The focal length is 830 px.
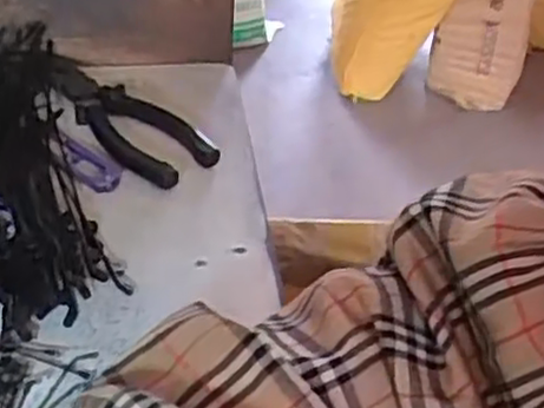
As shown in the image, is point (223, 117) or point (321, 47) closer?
point (223, 117)

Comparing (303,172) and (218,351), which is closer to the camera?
(218,351)

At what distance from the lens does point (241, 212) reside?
0.507 m

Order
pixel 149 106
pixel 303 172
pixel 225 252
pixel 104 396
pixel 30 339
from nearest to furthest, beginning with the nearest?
pixel 104 396 < pixel 30 339 < pixel 225 252 < pixel 149 106 < pixel 303 172

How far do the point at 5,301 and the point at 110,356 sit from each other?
0.063 meters

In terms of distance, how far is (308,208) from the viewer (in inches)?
70.98

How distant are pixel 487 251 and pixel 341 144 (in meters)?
1.672

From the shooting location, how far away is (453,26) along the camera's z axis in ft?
6.442

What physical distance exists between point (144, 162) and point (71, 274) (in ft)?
0.373

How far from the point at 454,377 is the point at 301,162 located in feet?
4.926

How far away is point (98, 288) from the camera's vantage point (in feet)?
1.437

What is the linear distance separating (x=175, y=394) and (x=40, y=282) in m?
0.155

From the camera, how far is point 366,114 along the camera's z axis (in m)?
2.146

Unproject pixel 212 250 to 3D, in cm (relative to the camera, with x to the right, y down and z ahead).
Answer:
(-3.3, 2.6, 47.1)

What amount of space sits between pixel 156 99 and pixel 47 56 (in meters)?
0.099

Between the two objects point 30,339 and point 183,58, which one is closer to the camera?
point 30,339

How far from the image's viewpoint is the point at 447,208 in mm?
328

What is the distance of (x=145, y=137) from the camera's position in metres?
0.544

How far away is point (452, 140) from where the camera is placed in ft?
6.723

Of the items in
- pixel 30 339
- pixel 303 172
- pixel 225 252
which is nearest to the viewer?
pixel 30 339

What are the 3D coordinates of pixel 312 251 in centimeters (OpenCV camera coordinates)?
(4.3, 5.2, 90.0)

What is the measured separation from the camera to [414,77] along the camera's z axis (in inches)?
85.43

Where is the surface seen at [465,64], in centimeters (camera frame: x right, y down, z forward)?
(46.1, -33.3, 198.7)
